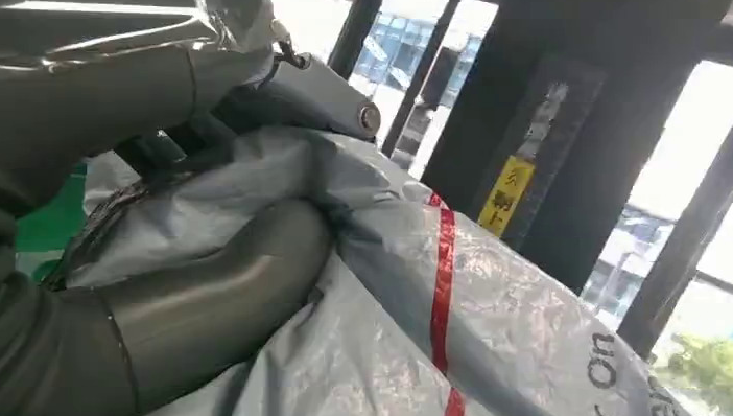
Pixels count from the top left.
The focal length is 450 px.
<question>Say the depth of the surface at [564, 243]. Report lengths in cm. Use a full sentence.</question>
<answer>The z-distance from the camera to the surface at [564, 243] is 34.6 centimeters.</answer>
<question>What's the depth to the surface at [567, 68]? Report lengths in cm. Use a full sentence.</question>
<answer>The surface at [567, 68] is at a depth of 36.1 centimeters.</answer>
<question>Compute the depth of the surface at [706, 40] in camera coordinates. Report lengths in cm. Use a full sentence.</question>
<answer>Judging by eye, the surface at [706, 40] is 32.9 centimeters from the camera.</answer>
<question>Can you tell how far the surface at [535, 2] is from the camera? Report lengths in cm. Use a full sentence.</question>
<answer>The range from the camera to the surface at [535, 2] is 37.8 centimeters.</answer>
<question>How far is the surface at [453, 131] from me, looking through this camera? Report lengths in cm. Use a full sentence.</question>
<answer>The range from the camera to the surface at [453, 131] is 39.0 centimeters.</answer>
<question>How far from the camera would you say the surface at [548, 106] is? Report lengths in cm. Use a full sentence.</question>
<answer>In camera coordinates, the surface at [548, 106] has a depth of 36.2 centimeters.</answer>
